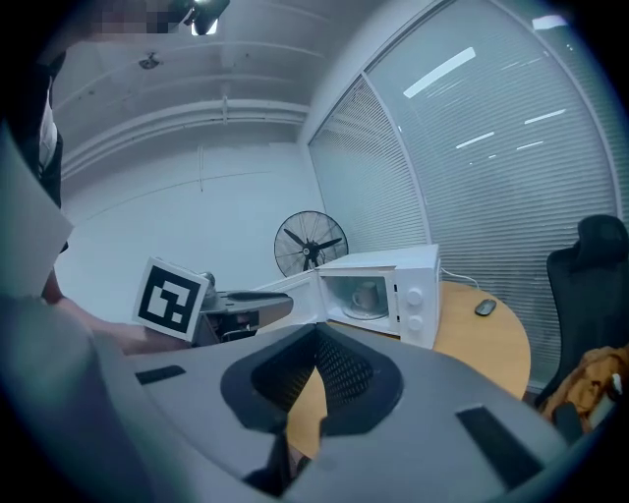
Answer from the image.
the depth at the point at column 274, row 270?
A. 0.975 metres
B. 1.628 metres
B
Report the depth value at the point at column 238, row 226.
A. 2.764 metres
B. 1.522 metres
B
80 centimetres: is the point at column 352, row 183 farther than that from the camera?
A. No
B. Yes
B
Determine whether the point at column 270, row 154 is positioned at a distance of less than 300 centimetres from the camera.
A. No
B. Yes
B
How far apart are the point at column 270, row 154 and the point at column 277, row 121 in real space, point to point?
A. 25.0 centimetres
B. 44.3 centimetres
B
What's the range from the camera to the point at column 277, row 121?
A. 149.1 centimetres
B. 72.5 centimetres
A
